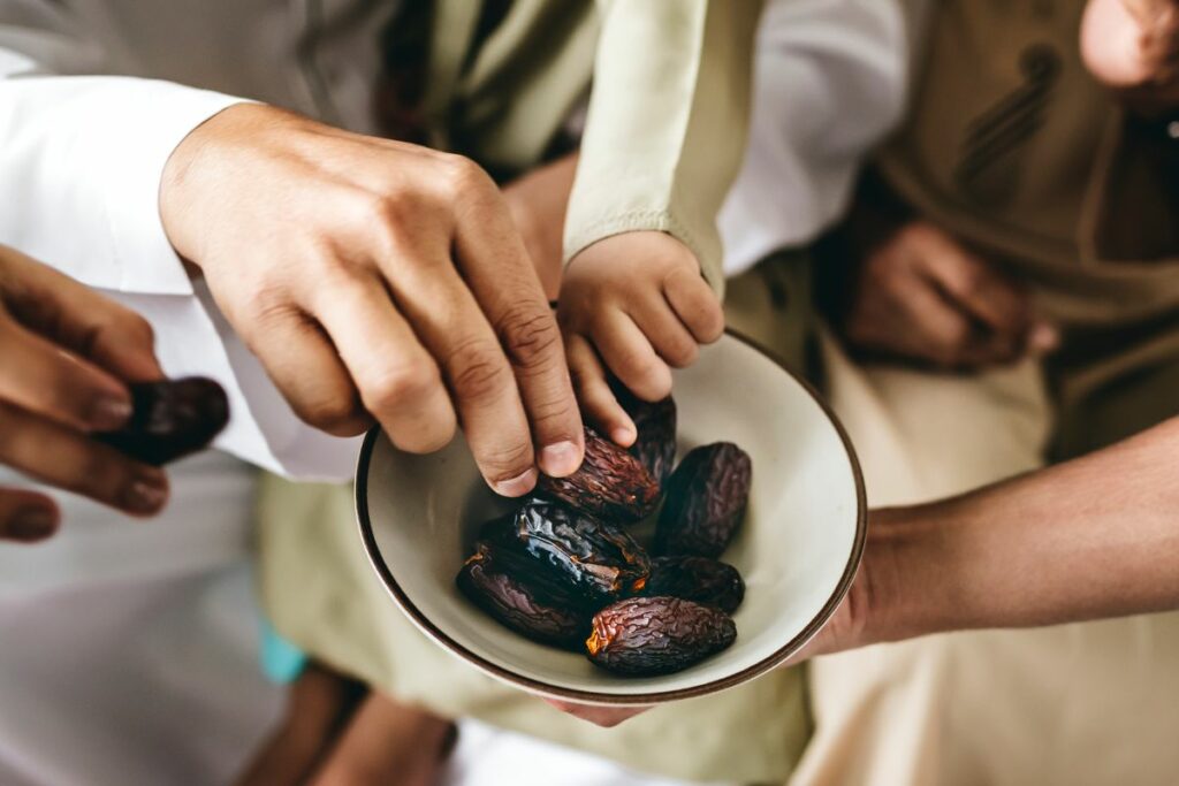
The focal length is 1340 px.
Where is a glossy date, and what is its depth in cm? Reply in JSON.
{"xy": [570, 551], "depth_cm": 37.9}
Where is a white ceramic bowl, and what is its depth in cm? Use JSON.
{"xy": [767, 546], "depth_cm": 40.3}
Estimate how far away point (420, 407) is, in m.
0.342
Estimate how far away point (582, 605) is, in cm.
38.4
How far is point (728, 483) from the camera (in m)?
0.405
